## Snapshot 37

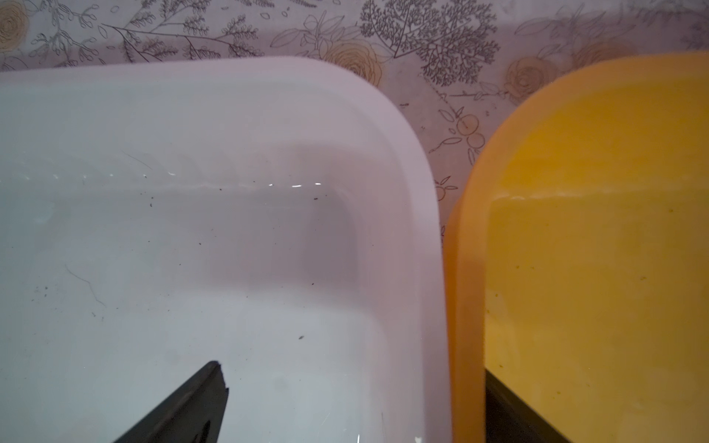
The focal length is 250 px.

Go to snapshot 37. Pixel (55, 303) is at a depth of 157 mm.
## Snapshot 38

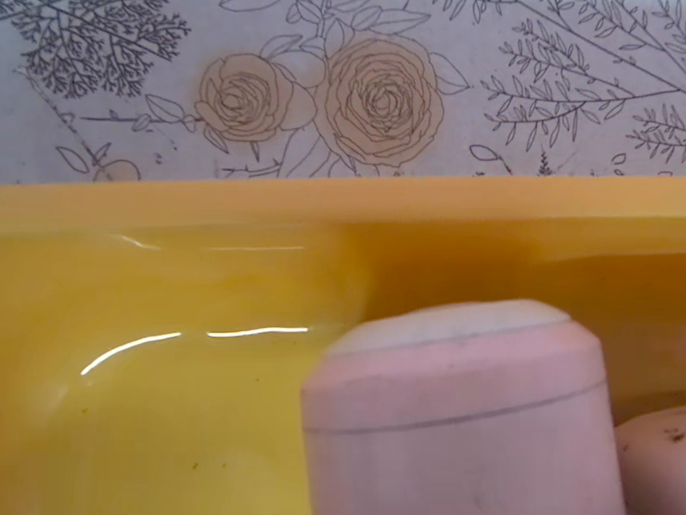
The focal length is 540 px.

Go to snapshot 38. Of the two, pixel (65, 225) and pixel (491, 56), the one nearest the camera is pixel (65, 225).
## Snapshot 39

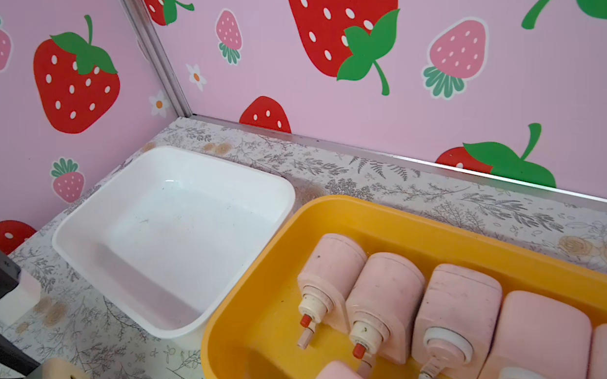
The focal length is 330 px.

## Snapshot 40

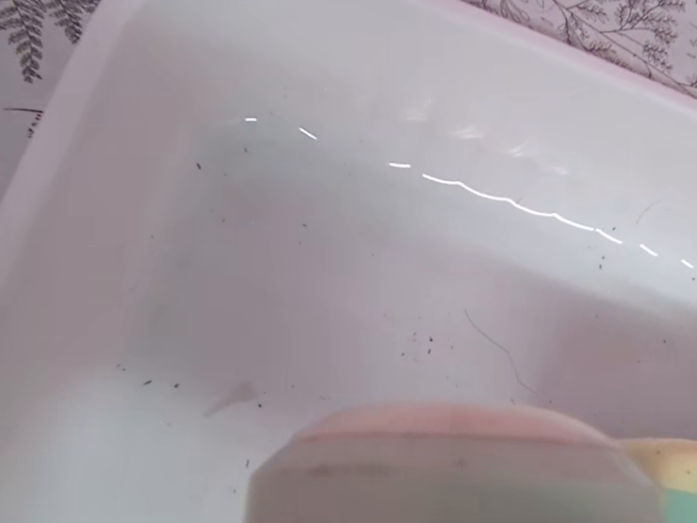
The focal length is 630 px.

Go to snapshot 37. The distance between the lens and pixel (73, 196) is 160 mm.
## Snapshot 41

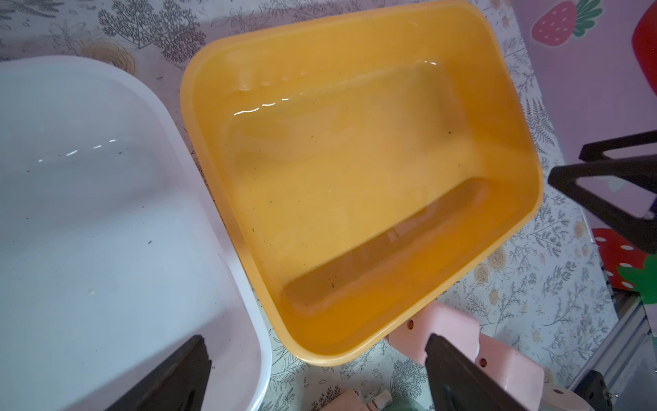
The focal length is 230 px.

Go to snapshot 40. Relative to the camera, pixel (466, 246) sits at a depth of 256 mm.
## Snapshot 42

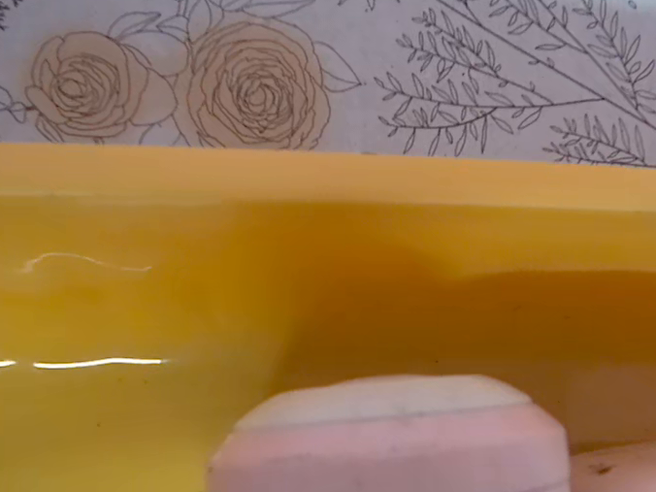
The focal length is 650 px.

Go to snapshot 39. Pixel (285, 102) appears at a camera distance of 665 mm.
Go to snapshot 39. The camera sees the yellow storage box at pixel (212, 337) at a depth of 307 mm.
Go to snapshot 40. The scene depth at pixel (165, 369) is 221 mm.
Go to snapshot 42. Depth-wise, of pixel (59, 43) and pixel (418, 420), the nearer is pixel (418, 420).
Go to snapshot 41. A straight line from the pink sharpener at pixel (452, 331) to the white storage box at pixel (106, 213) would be 311 mm long.
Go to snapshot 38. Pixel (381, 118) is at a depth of 172 mm.
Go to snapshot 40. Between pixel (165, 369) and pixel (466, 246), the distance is 120 mm.
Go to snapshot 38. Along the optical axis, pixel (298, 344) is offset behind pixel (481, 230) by 64 mm.
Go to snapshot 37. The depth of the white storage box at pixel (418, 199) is 73 mm.
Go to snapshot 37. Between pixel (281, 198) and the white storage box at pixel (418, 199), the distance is 95 mm.
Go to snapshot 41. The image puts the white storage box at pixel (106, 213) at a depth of 190 mm.
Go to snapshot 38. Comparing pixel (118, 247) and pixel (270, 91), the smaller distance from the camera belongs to pixel (118, 247).
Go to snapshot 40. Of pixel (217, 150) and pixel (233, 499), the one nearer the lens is pixel (233, 499).
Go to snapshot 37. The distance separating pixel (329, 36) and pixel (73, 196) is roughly 190 mm.
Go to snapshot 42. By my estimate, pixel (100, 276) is 131 mm from the camera.
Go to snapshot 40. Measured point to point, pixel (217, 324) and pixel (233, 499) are 55 mm apart.
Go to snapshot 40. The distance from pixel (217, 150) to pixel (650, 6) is 236 mm.
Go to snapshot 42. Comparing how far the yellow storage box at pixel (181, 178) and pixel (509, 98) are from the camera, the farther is pixel (509, 98).
